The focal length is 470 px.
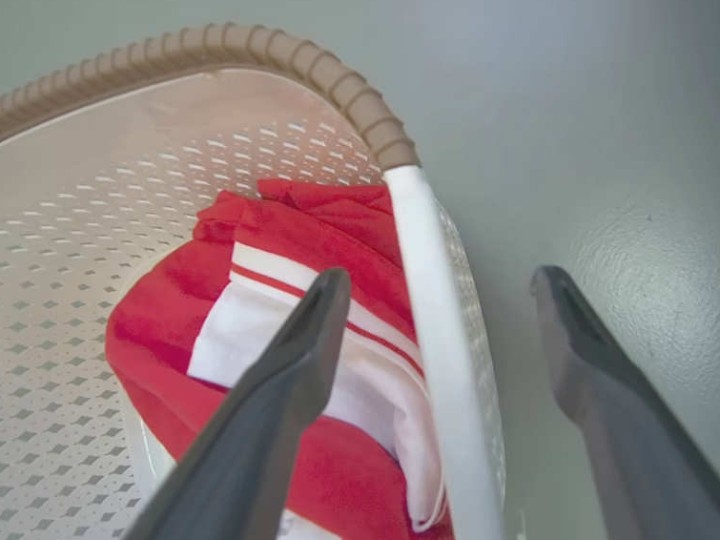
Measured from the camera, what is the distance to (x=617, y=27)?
21.0 cm

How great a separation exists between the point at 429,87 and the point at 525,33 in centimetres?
6.0

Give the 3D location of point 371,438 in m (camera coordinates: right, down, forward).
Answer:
(0.005, 0.065, 0.184)

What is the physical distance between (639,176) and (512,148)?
0.208ft

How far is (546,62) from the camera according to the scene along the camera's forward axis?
0.724 feet

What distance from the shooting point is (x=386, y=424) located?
18.2 centimetres

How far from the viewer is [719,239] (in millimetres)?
196

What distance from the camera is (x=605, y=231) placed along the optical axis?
212 millimetres

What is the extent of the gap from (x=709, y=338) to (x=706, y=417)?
36 mm

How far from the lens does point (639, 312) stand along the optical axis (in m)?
0.204

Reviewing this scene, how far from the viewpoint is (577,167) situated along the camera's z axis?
21.7 centimetres

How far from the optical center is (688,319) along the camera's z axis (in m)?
0.199

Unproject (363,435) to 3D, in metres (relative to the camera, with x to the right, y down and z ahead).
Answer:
(0.002, 0.063, 0.183)

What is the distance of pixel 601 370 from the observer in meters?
0.074

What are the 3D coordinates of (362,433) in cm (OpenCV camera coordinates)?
(0.2, 6.2, 18.3)

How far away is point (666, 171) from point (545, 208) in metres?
0.061

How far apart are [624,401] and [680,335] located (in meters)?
0.169

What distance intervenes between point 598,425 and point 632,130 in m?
0.193
